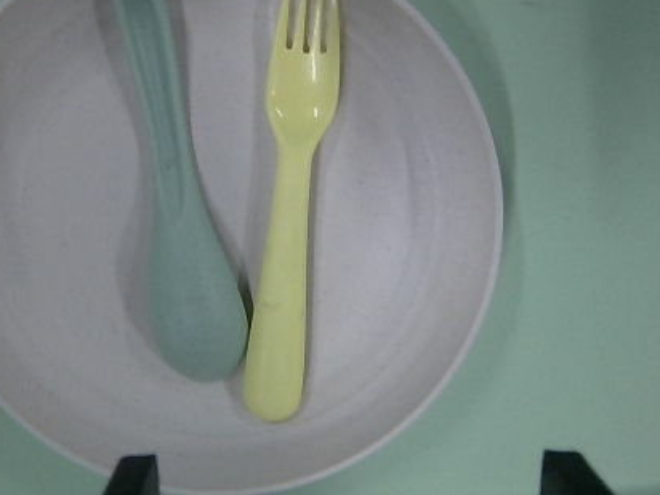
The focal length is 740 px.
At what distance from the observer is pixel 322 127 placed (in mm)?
259

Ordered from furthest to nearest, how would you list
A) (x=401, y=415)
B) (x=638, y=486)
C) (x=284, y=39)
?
1. (x=638, y=486)
2. (x=401, y=415)
3. (x=284, y=39)

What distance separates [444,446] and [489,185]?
108mm

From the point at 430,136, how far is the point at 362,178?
28 millimetres

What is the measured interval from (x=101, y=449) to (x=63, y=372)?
0.105 ft

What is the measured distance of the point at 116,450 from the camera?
278 mm

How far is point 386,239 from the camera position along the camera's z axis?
278mm

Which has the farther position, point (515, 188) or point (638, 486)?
point (638, 486)

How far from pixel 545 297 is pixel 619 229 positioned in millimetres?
37

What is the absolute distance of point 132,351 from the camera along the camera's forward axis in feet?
0.918

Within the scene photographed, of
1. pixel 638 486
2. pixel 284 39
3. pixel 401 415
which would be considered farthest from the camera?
pixel 638 486

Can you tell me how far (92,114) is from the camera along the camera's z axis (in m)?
0.258

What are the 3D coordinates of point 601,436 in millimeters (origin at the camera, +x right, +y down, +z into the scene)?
(107, 75, 304)

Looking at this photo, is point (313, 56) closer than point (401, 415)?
Yes

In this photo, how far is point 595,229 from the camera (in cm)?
28.5

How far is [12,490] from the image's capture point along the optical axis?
0.955ft

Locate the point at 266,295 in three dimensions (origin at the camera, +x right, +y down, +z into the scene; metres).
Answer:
(-0.023, 0.017, 0.270)

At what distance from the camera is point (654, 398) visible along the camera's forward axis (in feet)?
0.990

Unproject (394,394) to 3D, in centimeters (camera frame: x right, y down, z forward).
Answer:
(2.4, 5.6, 28.6)

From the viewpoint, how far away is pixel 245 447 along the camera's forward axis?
292 millimetres

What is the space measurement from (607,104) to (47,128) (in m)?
0.202

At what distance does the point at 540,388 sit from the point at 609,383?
27 millimetres

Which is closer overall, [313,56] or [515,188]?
[313,56]
